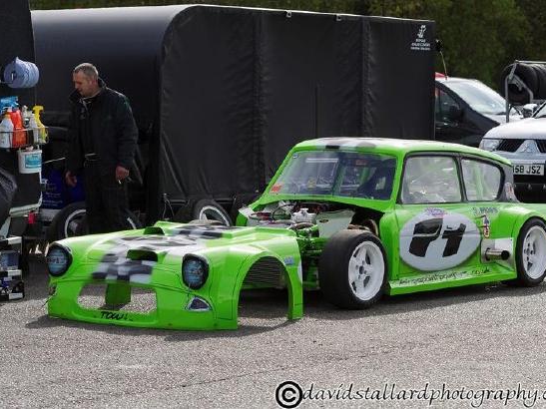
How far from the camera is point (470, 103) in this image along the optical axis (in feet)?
73.2

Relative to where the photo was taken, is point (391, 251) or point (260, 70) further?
point (260, 70)

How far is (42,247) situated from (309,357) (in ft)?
19.8

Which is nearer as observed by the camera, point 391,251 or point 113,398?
point 113,398

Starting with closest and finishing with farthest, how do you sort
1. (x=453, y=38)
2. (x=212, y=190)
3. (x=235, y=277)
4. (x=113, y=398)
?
(x=113, y=398), (x=235, y=277), (x=212, y=190), (x=453, y=38)

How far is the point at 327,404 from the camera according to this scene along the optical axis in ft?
24.7

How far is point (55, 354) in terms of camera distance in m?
8.92

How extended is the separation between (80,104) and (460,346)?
5.24 m

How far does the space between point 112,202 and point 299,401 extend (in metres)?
5.58

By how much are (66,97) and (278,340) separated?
6236 millimetres

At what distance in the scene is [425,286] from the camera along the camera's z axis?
11352 millimetres

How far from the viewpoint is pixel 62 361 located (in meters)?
8.68

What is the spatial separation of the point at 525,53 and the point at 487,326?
30.4 metres

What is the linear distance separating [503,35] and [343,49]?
22.8m

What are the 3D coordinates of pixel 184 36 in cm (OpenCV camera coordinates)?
(-88, -167, 1380)

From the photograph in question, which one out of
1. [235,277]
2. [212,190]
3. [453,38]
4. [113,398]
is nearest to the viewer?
[113,398]

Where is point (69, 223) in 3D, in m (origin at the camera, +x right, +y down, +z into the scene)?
(-2.00, 0.19, 13.63)

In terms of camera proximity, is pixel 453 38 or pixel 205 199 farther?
pixel 453 38

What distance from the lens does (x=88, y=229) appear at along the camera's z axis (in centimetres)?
1305

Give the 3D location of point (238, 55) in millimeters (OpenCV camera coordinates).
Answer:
(-365, -1558, 14515)

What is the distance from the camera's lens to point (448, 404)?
755cm

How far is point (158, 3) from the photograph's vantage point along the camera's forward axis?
32311 millimetres

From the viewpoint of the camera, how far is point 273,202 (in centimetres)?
1188
